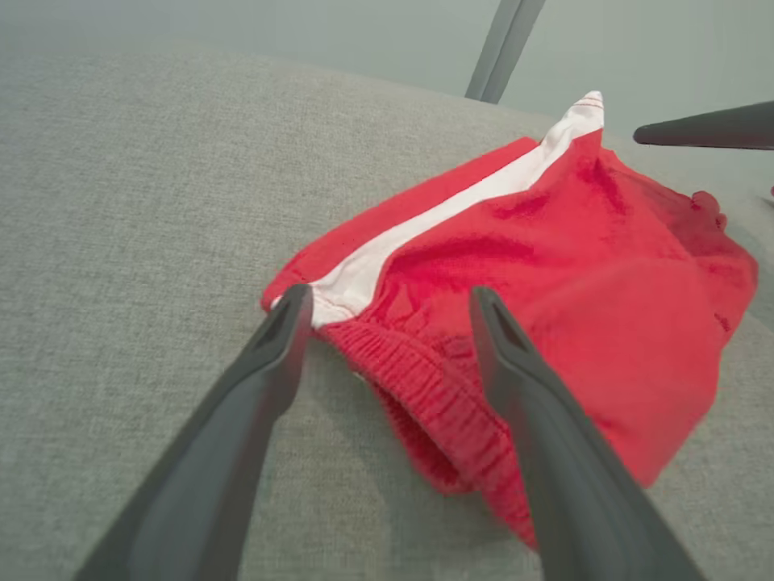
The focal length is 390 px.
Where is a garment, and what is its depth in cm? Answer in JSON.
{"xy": [606, 257], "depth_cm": 21.6}
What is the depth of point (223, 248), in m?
0.17
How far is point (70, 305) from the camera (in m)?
0.14
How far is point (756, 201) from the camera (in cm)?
36.5
